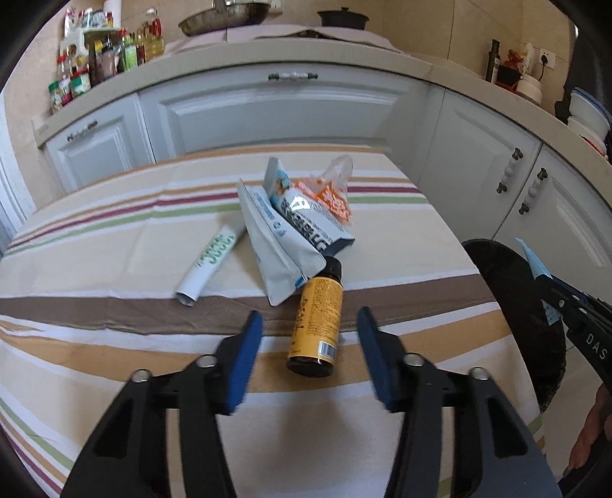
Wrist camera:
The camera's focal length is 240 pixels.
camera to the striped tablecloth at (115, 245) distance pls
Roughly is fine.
0.17 m.
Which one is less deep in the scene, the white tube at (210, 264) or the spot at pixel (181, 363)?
The nearer one is the spot at pixel (181, 363).
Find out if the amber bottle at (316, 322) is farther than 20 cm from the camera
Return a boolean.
False
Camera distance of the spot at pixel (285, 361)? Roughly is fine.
Looks like 0.12 m.
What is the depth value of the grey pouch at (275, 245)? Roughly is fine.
Somewhere near 0.15 m.
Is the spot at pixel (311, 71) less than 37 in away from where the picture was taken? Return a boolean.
True
